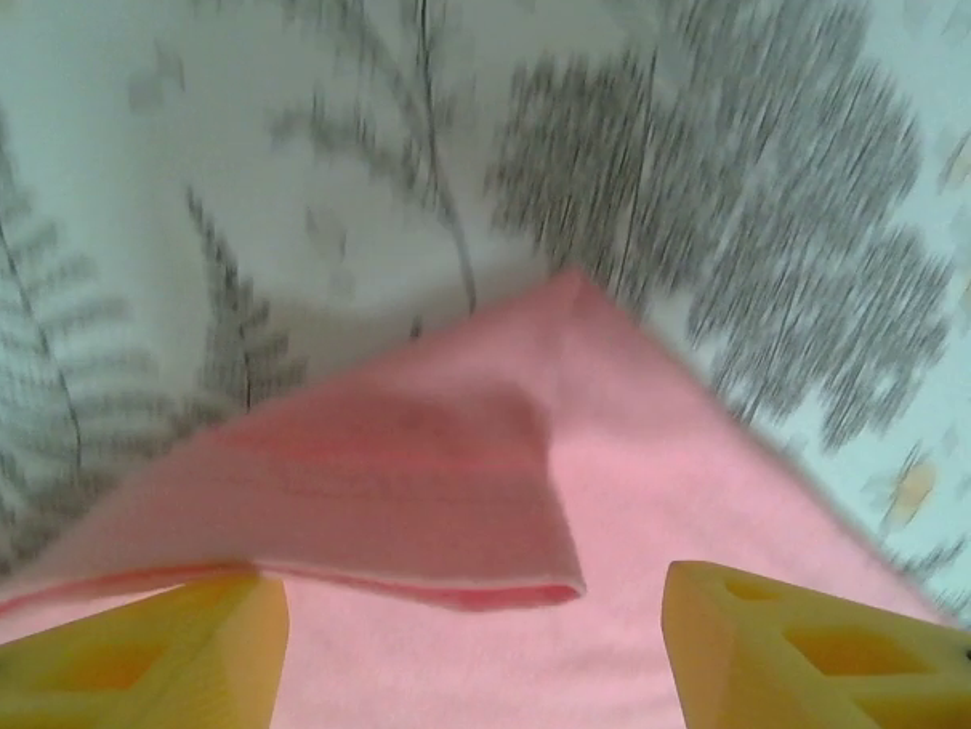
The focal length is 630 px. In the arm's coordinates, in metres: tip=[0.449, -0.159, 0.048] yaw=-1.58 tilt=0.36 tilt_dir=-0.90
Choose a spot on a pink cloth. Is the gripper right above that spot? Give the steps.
Pink cloth: at (662, 483)
Going straight down, the gripper lands at: (449, 543)
Gap right in the image ≈ 0.052 m
Gap up in the image ≈ -0.003 m
Image right, in the arm's axes = (cos(yaw), sin(yaw)) = (cos(-1.58), sin(-1.58)) = (-0.009, -1.000)
Image up, in the arm's axes = (-sin(yaw), cos(yaw)) = (1.000, -0.009)
Move = gap right × image right + gap up × image up = 0.052 × (-0.009, -1.000) + (-0.003) × (1.000, -0.009) = (-0.003, -0.052) m
Target = tip + move = (0.449, -0.159) + (-0.003, -0.052) = (0.446, -0.211) m
Length of the move = √((-0.003)² + (-0.052)²) = 0.052 m
Lined up (within 0.02 m)? 0.052 ≥ 0.02, so no
